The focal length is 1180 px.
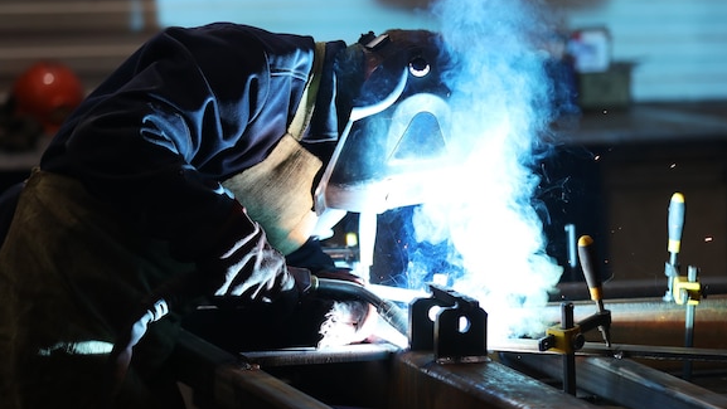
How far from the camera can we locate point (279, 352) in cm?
257

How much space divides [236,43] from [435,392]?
862mm

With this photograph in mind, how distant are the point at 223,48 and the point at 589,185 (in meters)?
3.86

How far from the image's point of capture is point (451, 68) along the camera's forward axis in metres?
2.85

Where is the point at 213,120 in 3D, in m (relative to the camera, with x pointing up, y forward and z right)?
(0.18, 2.48, -0.31)

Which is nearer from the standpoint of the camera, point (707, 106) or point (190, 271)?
point (190, 271)

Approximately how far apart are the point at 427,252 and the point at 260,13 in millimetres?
4855

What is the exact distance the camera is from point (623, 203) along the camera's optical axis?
6758 millimetres

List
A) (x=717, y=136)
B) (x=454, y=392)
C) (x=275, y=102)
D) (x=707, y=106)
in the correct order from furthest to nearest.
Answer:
(x=707, y=106) > (x=717, y=136) > (x=275, y=102) > (x=454, y=392)

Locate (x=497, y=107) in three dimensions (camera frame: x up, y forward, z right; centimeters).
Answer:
(24, 295, 33)

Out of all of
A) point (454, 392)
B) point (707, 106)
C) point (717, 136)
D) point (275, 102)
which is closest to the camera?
point (454, 392)

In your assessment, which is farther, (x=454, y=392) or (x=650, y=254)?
(x=650, y=254)

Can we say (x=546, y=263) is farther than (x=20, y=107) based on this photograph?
No

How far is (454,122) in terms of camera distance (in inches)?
113

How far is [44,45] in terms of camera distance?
7.62 m

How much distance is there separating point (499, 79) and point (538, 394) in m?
1.11

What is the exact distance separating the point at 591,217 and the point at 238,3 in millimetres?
2865

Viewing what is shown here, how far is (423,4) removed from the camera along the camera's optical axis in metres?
7.86

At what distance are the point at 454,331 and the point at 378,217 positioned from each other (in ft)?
2.74

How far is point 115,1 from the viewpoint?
760 cm

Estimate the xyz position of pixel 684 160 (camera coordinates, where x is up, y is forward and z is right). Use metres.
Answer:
(0.25, 6.74, 1.82)

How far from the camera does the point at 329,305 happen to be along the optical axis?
2.72 metres

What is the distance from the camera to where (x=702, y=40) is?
8463 millimetres
